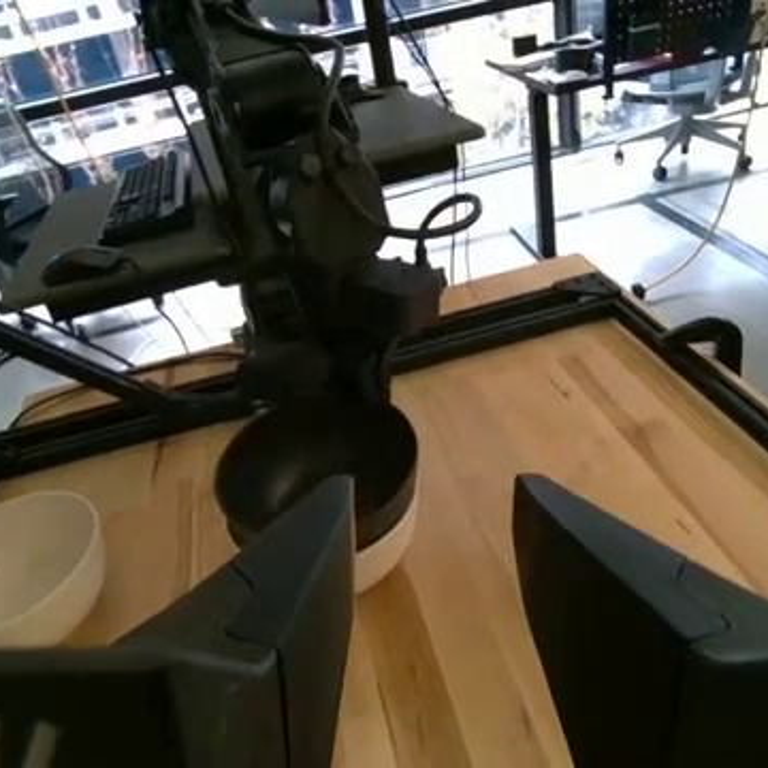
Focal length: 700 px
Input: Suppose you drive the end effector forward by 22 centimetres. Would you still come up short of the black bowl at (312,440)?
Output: yes
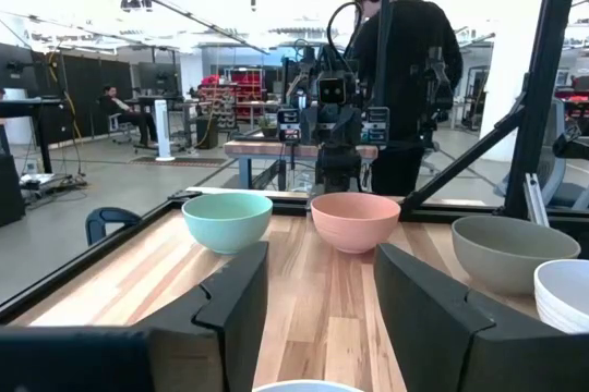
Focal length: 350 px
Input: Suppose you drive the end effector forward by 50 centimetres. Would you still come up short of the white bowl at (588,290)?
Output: no
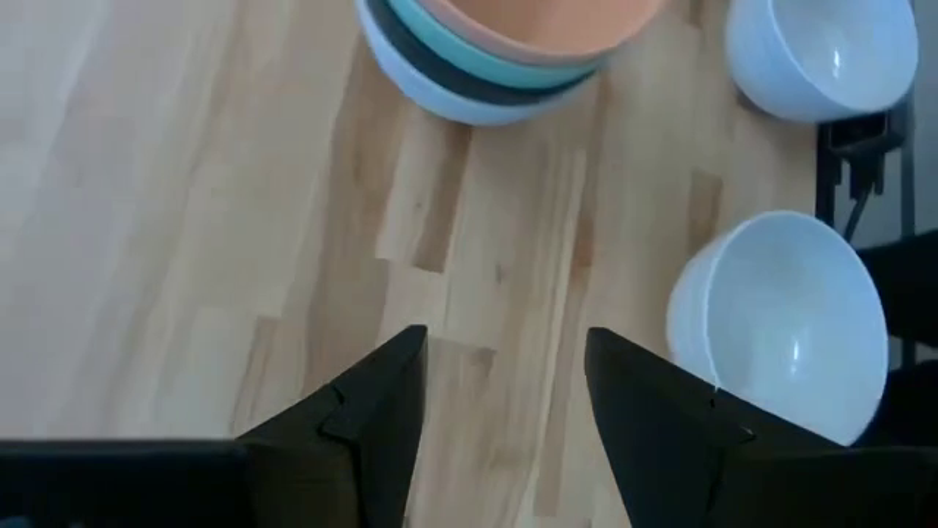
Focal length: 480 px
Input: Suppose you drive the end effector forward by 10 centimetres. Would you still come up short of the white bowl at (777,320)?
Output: yes
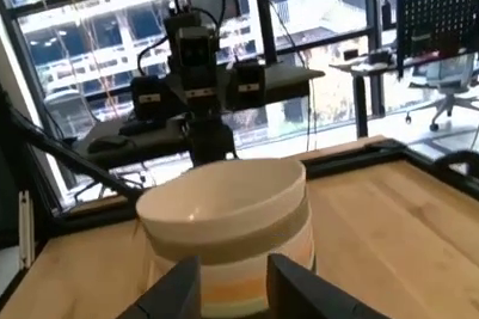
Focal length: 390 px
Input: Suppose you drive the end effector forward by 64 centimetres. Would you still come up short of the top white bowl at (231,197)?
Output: no
